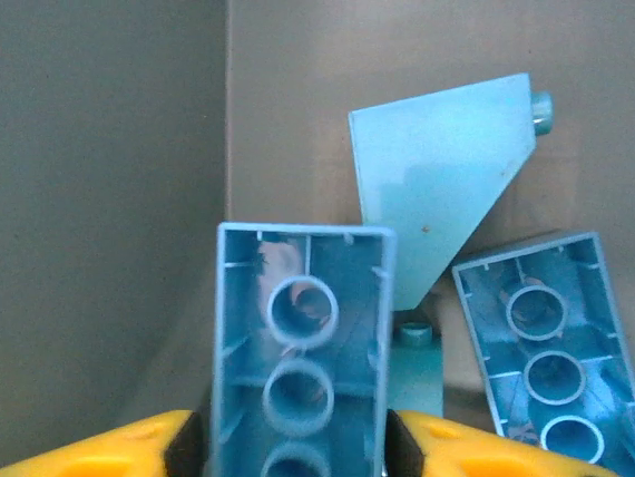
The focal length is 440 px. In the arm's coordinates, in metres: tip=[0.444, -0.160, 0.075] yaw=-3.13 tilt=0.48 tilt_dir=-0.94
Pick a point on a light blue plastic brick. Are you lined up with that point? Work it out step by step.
Light blue plastic brick: pixel (302, 379)
Spot straight below the gripper: (293, 434)
Offset right in the image ≈ 0.000 m
Offset up in the image ≈ 0.011 m
Image right, in the arm's axes = (cos(yaw), sin(yaw)) = (cos(-3.13), sin(-3.13)) = (-1.000, -0.012)
Image up, in the arm's axes = (-sin(yaw), cos(yaw)) = (0.012, -1.000)
Move = offset right · image right + offset up · image up = 0.000 · (-1.000, -0.012) + 0.011 · (0.012, -1.000) = (0.000, -0.011) m
New position = tip + move = (0.444, -0.160) + (0.000, -0.011) = (0.444, -0.171) m
Distance to move = √(0.000² + (-0.011)²) = 0.011 m
Lined up (within 0.02 m)? 0.011 < 0.02, so yes
